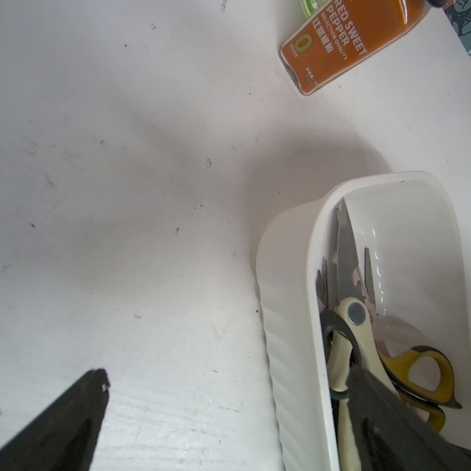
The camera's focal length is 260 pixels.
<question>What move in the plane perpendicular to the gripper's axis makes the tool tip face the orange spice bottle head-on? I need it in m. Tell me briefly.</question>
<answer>That's 0.076m to the right and 0.118m up.</answer>
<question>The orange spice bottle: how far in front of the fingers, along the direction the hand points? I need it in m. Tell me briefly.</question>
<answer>Roughly 0.138m.</answer>
